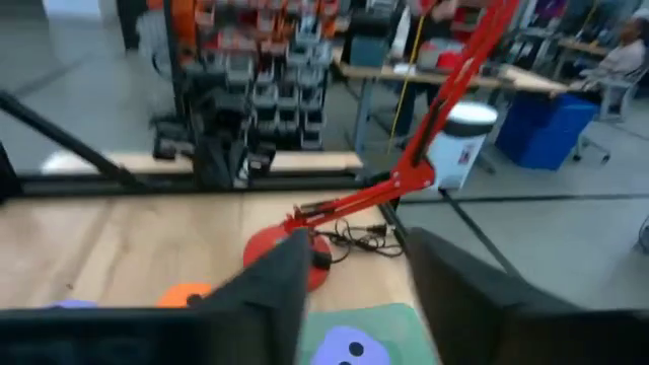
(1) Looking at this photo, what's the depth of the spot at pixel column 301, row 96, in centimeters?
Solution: Around 221.1 centimeters
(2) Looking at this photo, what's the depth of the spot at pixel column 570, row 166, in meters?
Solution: Around 2.987 meters
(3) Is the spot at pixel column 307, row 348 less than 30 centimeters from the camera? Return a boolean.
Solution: False
